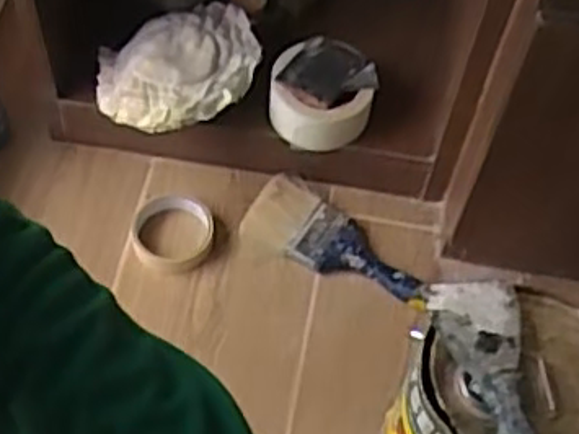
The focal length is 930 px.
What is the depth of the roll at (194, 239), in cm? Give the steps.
Edges: (130, 234), (214, 234)
Physical span ≈ 9.0 cm
Span in the image = 214 - 130 = 84 px
Distance = focal length * physical span / span in the image = 930 * 9.0 / 84 = 99.6 cm
